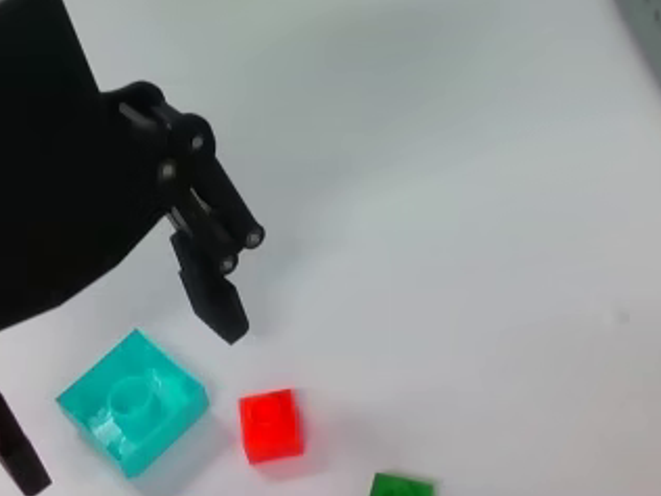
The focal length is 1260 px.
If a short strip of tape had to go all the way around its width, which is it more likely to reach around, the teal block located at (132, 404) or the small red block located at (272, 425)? the small red block
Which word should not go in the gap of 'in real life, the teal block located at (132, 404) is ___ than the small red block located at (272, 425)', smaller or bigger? smaller
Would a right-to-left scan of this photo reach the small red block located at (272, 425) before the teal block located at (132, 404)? yes
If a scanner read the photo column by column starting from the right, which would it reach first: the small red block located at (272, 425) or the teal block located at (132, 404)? the small red block
